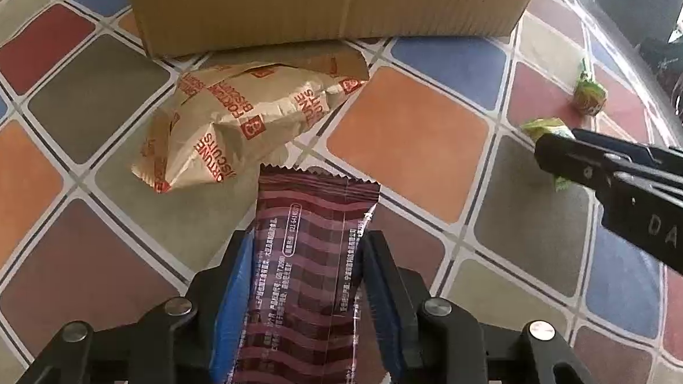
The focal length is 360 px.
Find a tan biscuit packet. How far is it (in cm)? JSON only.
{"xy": [225, 119], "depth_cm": 10.3}
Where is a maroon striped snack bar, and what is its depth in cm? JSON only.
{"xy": [289, 377], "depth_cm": 9.4}
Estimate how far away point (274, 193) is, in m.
0.131
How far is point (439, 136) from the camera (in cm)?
16.1
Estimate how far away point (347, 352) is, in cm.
9.9
